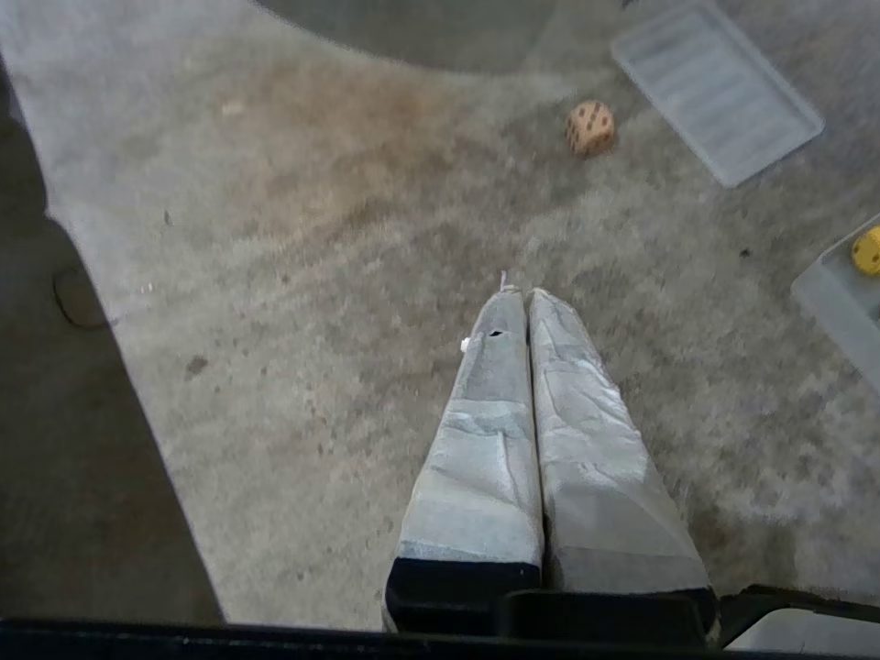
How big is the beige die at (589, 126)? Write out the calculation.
Physical span ≈ 6.4 cm
Edges: (582, 103), (597, 152)
Apparent span = √((597 − 582)² + (152 − 103)²) = 51 px
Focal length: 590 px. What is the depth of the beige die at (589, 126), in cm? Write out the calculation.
Distance = focal length × physical span / apparent span = 590 × 6.4 / 51 = 74.0 cm
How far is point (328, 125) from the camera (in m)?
0.776
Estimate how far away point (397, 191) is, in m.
0.754
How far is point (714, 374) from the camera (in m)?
0.713
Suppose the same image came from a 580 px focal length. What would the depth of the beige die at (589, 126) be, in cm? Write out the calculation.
Distance = focal length × physical span / apparent span = 580 × 6.4 / 51 = 72.8 cm
